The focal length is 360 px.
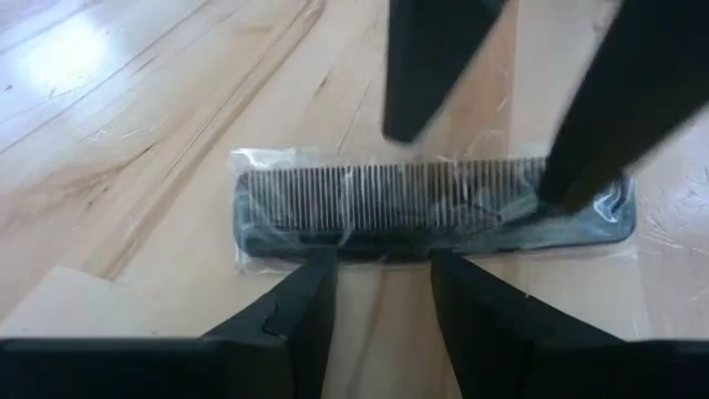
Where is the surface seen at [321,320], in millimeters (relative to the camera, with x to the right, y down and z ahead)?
(-8, 26, 78)

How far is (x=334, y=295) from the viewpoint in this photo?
0.094 metres

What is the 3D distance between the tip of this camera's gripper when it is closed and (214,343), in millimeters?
79

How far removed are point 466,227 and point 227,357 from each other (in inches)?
3.65

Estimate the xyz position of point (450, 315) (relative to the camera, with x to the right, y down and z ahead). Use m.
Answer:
(0.023, 0.028, 0.090)

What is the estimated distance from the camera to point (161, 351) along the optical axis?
0.033 meters

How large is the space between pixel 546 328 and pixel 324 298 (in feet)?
0.145

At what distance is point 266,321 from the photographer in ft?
0.204

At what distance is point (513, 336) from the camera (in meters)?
0.062

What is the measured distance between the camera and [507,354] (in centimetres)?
6.4

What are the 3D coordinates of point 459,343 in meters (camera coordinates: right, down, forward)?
(0.024, 0.033, 0.085)

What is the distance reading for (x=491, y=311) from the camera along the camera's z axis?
0.228 feet

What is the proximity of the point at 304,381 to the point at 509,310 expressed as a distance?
4.0 cm

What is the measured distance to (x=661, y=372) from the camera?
1.42 inches

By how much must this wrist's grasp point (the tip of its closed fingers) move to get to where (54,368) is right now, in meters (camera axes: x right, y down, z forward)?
(-0.039, -0.003, -0.076)

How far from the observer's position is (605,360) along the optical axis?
0.043 metres

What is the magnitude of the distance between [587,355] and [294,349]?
0.042 metres

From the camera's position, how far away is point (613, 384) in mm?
42

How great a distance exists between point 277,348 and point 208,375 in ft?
0.056
